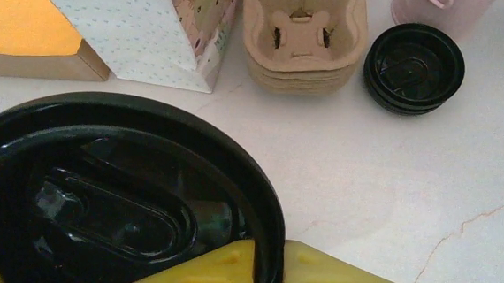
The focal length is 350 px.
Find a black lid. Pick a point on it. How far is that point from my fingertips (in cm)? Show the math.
Where the fingertips would meet: pixel (267, 258), depth ≈ 9.4 cm
Black lid: pixel (415, 64), depth ≈ 35.1 cm
Ahead = object depth − fingertip depth = 35.1 − 9.4 = 25.7 cm
Right of the fingertips ≈ 15.3 cm
Down from the fingertips ≈ -10.5 cm
Total distance = √(ahead² + right² + down²) = √(25.7² + 15.3² + (-10.5)²) = 31.7 cm
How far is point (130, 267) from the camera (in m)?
0.111
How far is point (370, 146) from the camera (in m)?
0.355
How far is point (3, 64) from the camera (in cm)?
36.9
